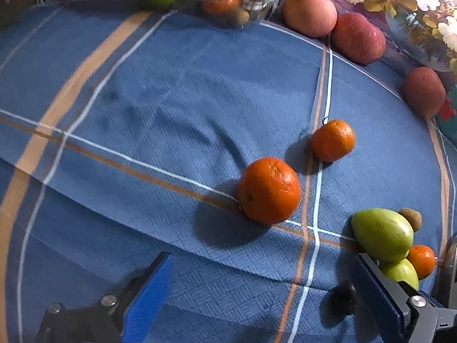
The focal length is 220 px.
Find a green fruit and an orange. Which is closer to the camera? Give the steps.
Green fruit: at (384, 233), depth ≈ 14.2 cm
Orange: at (269, 187), depth ≈ 12.1 cm
Compare the depths: 12.1 < 14.2
Closer to the camera: orange
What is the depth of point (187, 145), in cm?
14.7
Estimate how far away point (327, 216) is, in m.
0.166
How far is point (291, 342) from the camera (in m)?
0.127
